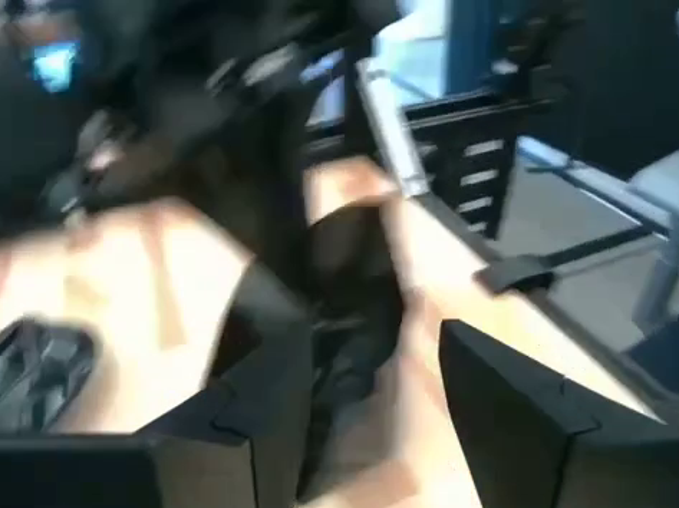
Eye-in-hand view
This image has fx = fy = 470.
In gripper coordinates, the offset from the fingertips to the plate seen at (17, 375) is 7.6 in left, 3.7 in down and 5.0 in forward.
